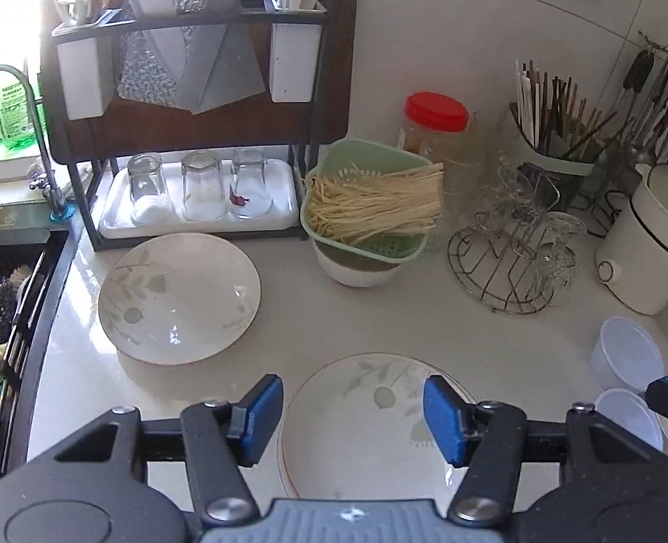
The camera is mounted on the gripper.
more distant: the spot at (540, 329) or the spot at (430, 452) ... the spot at (540, 329)
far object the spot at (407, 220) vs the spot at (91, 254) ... the spot at (91, 254)
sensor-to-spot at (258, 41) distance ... 378 mm
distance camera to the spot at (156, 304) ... 449 mm
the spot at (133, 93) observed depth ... 381 mm
